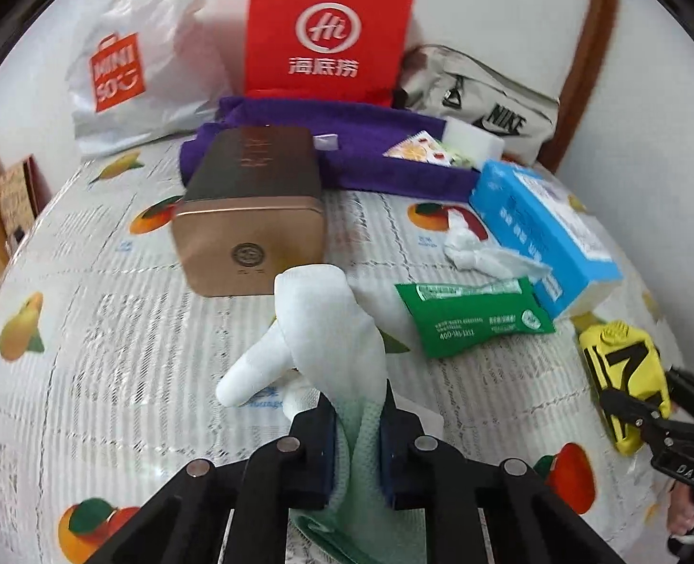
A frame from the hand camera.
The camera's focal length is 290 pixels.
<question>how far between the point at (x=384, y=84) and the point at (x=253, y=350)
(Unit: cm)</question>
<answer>42.6 cm.</answer>
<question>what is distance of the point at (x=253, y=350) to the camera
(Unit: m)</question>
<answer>0.125 m.</answer>
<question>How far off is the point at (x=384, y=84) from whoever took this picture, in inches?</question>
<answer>14.6 in.</answer>
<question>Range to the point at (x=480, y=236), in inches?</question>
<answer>9.9 in.</answer>
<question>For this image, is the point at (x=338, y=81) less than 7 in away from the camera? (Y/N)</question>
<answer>N.</answer>
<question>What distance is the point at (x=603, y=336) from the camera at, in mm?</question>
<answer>155 mm.</answer>
